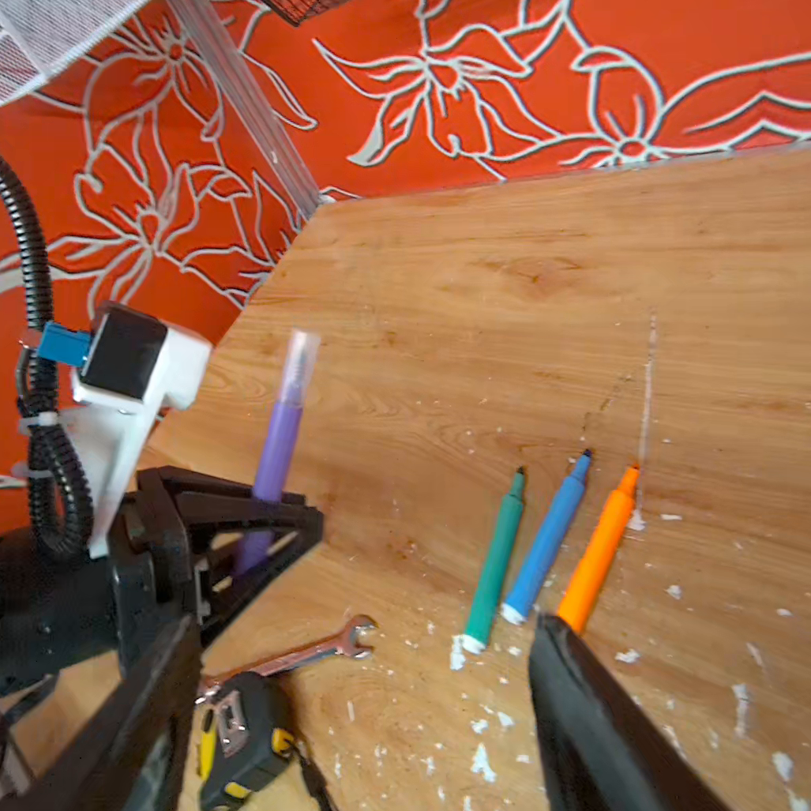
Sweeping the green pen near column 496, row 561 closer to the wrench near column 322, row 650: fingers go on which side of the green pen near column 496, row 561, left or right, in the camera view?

Right.

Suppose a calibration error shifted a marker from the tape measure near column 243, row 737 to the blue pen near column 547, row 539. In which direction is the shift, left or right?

Right.

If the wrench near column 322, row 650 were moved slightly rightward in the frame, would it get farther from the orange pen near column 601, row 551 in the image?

No.

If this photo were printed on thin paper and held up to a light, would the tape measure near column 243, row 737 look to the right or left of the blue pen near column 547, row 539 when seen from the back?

Right.

